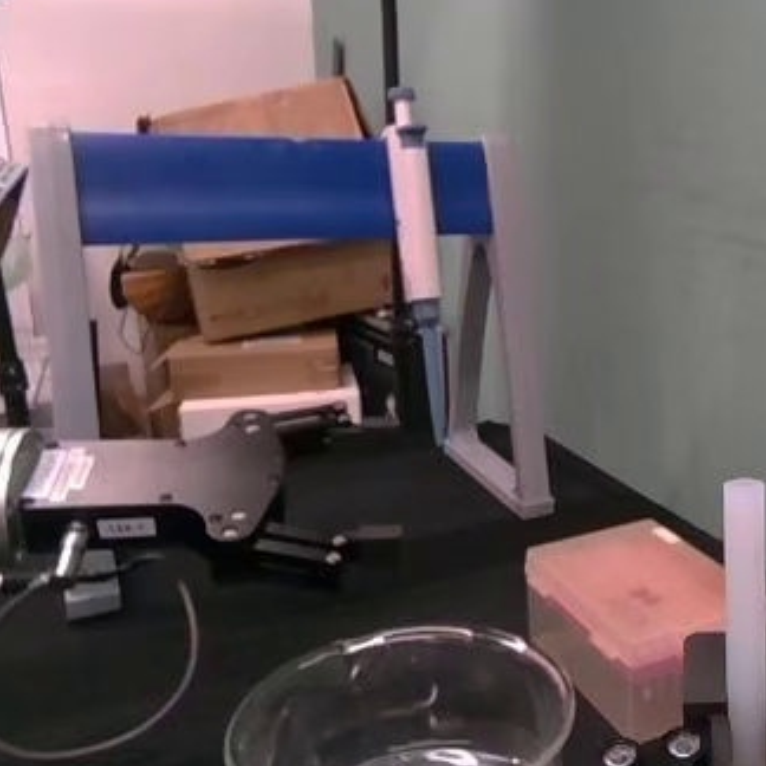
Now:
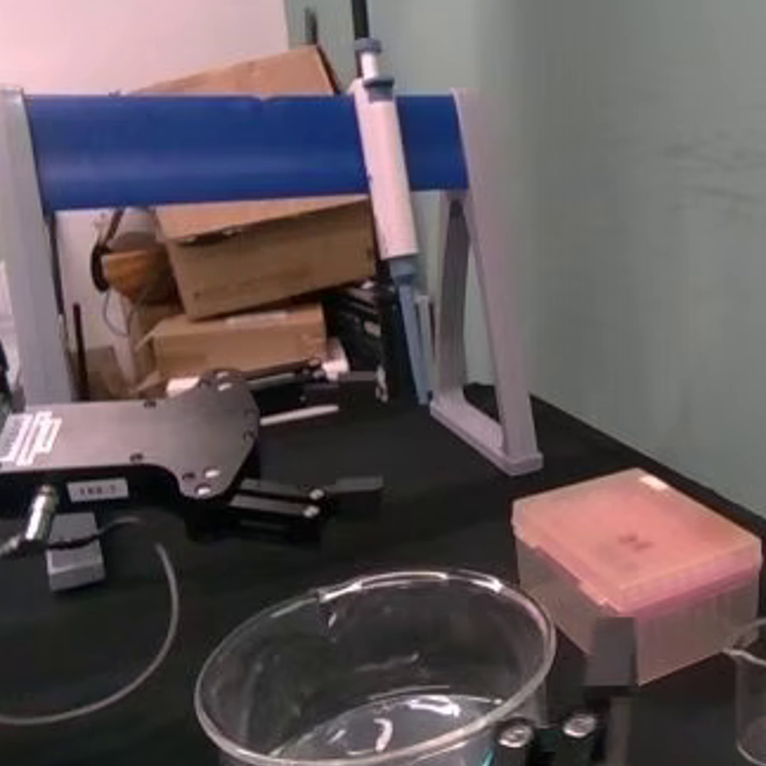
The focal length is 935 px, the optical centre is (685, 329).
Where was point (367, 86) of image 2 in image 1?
[400, 133]
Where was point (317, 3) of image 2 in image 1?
[346, 35]
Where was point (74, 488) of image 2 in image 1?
[104, 525]
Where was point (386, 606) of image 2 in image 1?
[409, 659]
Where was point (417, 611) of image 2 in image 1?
[438, 665]
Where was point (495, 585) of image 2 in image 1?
[518, 644]
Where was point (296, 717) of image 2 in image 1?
out of view
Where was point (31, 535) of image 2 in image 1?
[62, 571]
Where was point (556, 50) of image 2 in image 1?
[580, 93]
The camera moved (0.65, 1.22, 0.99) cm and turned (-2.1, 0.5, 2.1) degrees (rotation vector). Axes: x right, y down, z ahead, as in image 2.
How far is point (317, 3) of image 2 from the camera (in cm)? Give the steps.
In image 1: (346, 35)
Lens distortion: small
Without the rotation = (346, 35) rotated by (2.1, -0.5, -2.1) degrees = (321, 9)
Parallax in y = 9 - 3 = 6 px, too small to triangulate
Depth by eye ≈ 227.4 cm
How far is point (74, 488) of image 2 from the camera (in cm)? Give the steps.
In image 1: (104, 525)
Lens distortion: too large to triangulate
Depth by eye ≈ 37.2 cm
